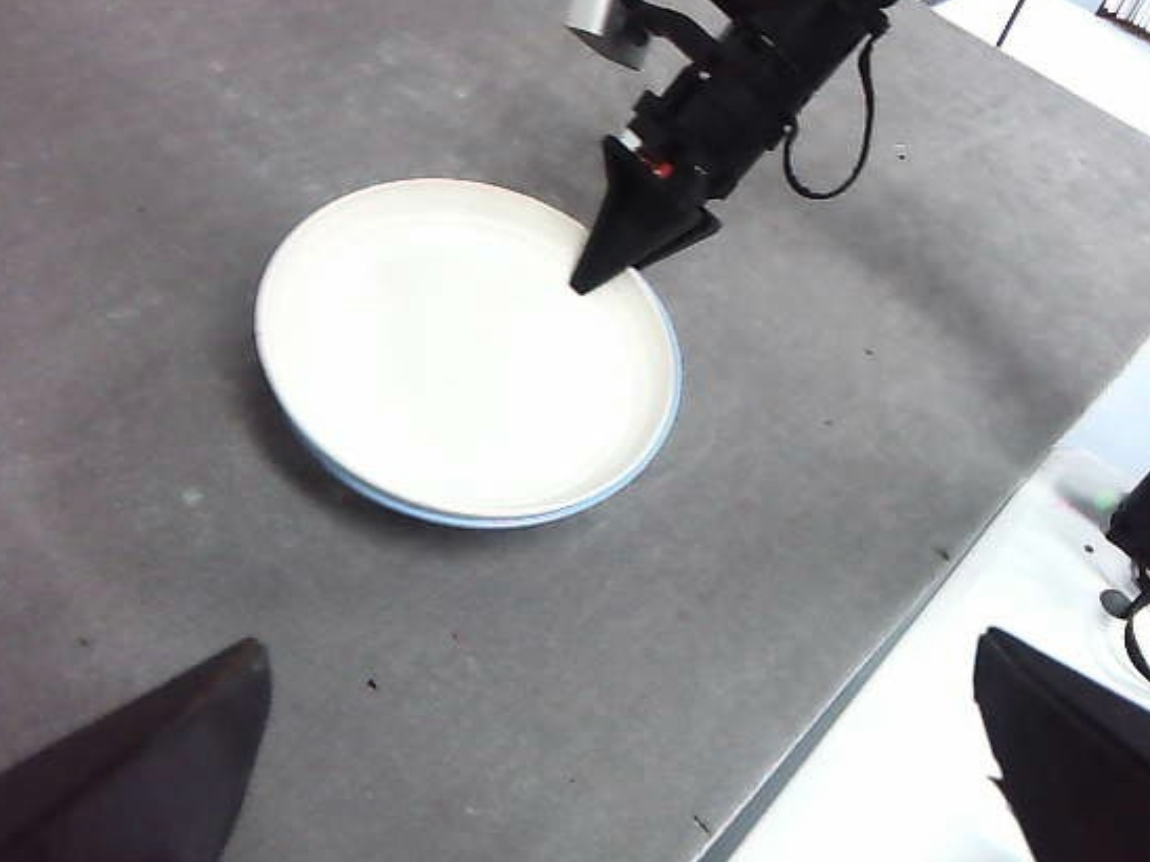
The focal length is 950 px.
**Question:** Before I pick it up, is the blue plate at column 490, row 519 wider than 30 centimeters? (yes/no)
**Answer:** no

**Question:** Could you check which is nearer to the camera, the white plate at column 464, row 345 or the blue plate at column 490, row 519? Answer in a sentence.
**Answer:** Out of the white plate at column 464, row 345 and the blue plate at column 490, row 519, closest to the camera is the blue plate.

